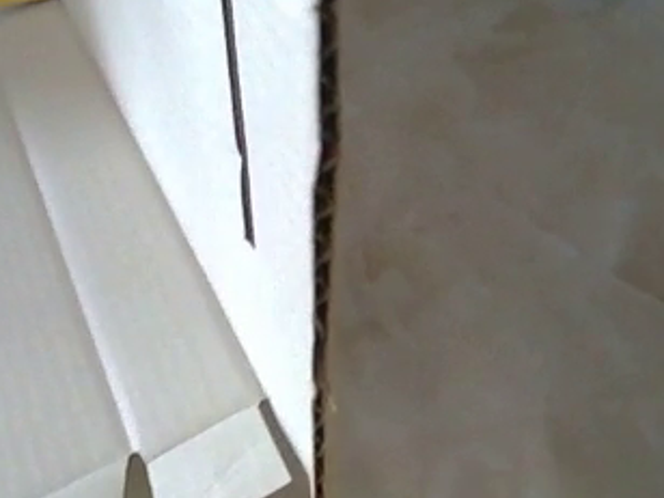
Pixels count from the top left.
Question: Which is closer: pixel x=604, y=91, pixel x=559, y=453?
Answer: pixel x=559, y=453

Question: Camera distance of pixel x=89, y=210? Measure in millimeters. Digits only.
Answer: 262

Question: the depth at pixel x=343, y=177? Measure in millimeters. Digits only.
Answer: 271

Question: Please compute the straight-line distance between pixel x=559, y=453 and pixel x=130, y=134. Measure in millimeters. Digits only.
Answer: 162

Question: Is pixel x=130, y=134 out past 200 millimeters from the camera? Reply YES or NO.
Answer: YES

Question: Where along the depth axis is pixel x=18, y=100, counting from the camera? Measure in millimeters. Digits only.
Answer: 282

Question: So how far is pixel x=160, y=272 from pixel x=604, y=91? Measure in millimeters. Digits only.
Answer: 157

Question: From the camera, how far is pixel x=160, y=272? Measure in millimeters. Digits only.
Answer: 252

